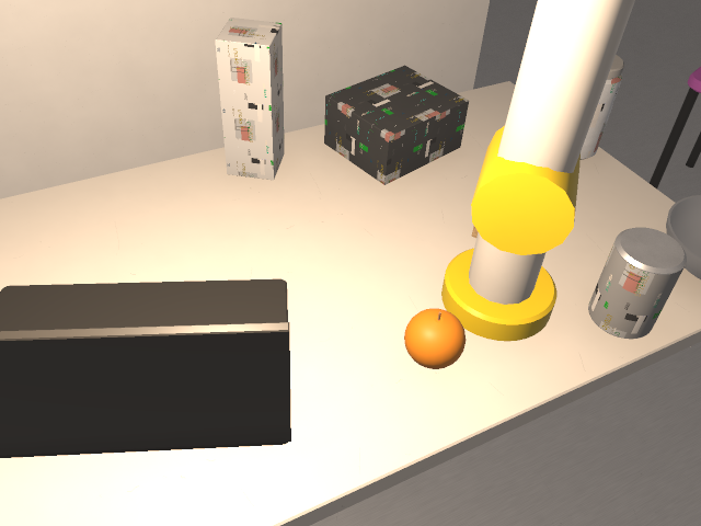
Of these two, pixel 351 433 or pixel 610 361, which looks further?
pixel 610 361

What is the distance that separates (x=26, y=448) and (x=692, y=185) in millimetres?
2222

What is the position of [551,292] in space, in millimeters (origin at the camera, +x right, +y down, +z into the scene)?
(229, 33, 777)

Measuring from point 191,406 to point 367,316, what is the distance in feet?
0.875

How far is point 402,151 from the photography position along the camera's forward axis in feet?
3.131

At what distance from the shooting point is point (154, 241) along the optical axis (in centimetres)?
85.9

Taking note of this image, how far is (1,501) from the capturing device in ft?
1.967

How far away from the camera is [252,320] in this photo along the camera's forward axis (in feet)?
2.473

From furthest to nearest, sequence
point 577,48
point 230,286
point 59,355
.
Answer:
point 230,286
point 577,48
point 59,355

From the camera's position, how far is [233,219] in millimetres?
899

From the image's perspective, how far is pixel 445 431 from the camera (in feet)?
2.215

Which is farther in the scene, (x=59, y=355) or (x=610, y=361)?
(x=610, y=361)

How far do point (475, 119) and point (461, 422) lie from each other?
0.592 metres

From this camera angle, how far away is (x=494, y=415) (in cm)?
69.1

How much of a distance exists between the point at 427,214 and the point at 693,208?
1.147 feet

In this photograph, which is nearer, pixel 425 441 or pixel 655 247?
pixel 425 441

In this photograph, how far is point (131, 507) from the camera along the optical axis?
601mm

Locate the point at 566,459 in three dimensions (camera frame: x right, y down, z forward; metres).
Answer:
(0.469, 0.426, 1.479)

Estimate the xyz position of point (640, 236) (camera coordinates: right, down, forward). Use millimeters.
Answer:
(314, -29, 740)

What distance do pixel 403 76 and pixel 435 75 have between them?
10.03 inches

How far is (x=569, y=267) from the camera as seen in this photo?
2.826ft

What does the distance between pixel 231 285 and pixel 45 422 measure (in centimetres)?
26.9

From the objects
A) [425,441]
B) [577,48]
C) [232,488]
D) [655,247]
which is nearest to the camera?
[577,48]
